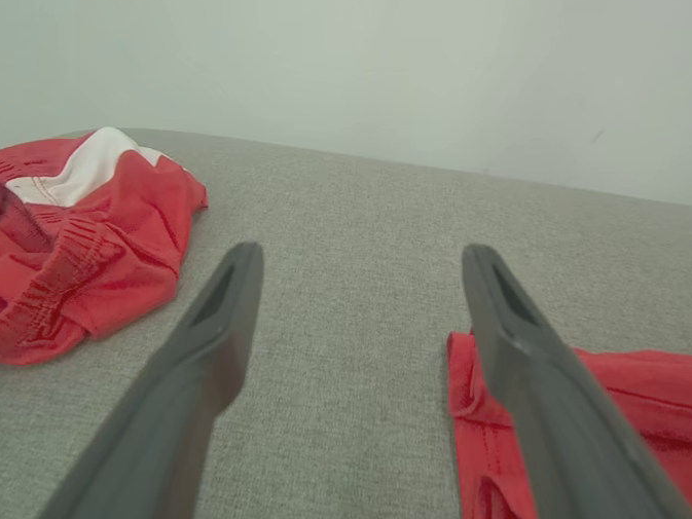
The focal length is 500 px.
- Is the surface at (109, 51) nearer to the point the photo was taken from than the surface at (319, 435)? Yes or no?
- no
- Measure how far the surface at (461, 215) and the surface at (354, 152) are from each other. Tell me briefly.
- approx 30.2 cm
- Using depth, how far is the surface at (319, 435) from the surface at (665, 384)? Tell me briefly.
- About 14.7 cm.
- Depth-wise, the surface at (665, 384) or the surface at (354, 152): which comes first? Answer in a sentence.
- It's the surface at (665, 384).
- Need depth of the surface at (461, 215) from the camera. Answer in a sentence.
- That's 35.3 cm.
